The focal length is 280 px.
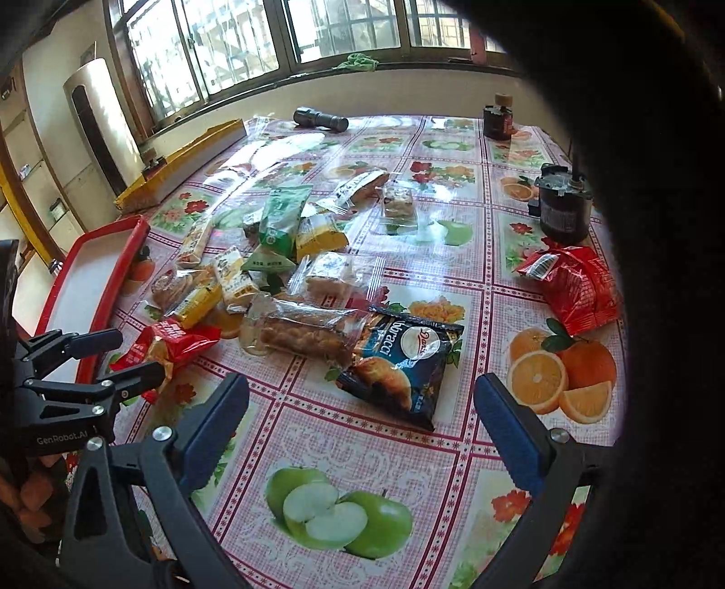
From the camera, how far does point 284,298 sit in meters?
0.230

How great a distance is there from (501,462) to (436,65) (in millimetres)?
1284

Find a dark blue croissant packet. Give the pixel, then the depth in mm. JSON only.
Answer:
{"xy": [403, 363], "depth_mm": 157}

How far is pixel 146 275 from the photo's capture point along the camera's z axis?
0.289 metres

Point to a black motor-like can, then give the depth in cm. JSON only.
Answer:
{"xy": [564, 209], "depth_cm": 19.2}

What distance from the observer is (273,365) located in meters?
0.191

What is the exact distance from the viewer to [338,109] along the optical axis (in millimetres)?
1069

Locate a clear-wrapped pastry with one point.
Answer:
(304, 335)

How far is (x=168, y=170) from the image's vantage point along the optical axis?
1.156ft

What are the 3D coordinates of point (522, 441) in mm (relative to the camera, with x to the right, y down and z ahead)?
(50, 43, 66)

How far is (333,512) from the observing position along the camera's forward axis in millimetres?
122

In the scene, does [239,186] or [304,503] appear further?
[239,186]

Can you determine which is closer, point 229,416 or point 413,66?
point 229,416

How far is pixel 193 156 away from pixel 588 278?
1.902 ft

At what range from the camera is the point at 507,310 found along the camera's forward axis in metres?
0.187

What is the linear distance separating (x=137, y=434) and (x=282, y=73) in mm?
1618

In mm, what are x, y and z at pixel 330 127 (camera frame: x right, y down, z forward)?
(-63, -369, 517)

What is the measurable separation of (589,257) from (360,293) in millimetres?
187

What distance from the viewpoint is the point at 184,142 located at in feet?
4.455

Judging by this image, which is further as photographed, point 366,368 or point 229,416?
point 366,368
